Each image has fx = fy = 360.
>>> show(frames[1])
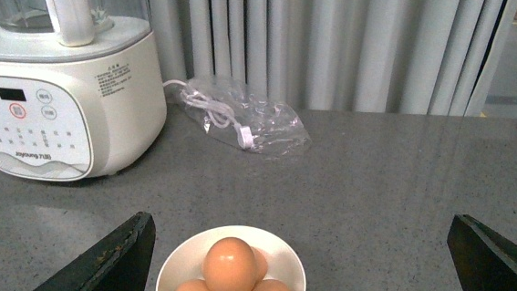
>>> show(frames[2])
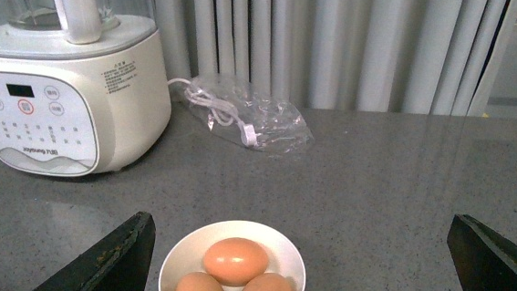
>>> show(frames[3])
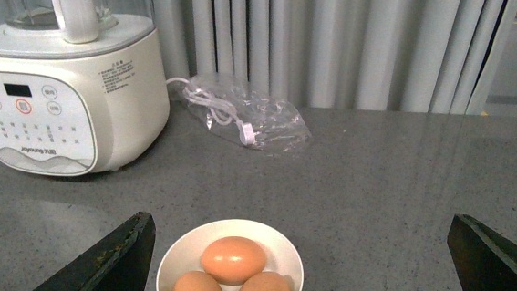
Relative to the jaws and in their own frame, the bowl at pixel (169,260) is 9.0 centimetres left, 17.1 centimetres down and 13.9 centimetres forward.
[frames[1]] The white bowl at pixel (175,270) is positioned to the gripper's left.
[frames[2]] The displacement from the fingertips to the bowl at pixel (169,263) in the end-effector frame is 8.9 centimetres left, 17.0 centimetres down and 13.6 centimetres forward.
